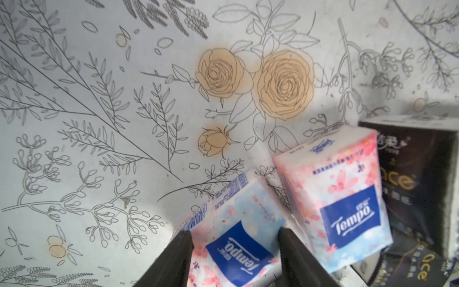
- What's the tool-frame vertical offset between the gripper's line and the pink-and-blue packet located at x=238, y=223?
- Up: 1.3 cm.
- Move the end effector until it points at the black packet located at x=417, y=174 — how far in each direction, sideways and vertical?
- Right: 9.0 cm, up: 4.0 cm.
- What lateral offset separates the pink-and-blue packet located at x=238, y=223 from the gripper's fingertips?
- Right: 0.3 cm.
